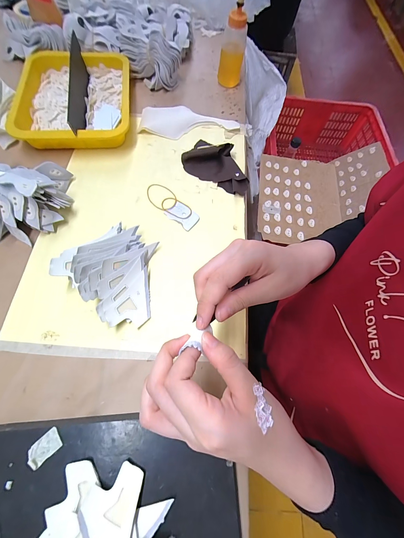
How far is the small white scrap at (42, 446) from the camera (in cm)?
22.8
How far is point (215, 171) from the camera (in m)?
0.396
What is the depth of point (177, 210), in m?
0.379
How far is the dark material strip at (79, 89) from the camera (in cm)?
43.6
